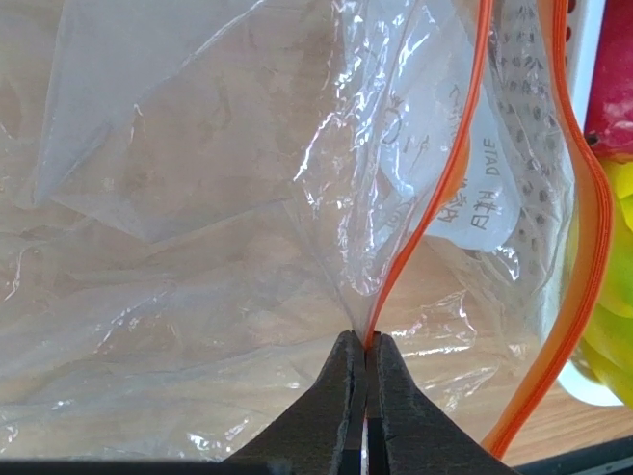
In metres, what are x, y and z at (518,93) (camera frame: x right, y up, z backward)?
(0.083, 0.059, -0.252)

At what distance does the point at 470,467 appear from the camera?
76 mm

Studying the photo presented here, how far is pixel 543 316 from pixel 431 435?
0.677ft

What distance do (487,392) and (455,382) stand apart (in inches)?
1.06

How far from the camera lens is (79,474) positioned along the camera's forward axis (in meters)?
0.034

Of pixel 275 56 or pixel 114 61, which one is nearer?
pixel 114 61

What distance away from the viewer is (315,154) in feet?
0.948

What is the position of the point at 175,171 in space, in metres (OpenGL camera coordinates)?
(-0.059, 0.028, -0.274)

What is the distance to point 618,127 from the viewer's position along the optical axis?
0.257m

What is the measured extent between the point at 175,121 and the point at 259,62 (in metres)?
0.044

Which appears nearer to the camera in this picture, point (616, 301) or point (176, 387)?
point (616, 301)

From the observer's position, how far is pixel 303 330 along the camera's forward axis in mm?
309

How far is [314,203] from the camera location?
294 mm

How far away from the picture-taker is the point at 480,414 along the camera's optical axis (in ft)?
1.251

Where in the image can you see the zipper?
(594, 211)

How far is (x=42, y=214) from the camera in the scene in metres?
0.257

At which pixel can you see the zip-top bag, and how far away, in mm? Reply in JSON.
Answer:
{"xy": [78, 191], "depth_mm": 260}

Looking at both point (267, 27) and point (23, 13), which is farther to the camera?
point (267, 27)

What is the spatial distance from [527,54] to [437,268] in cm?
12.8
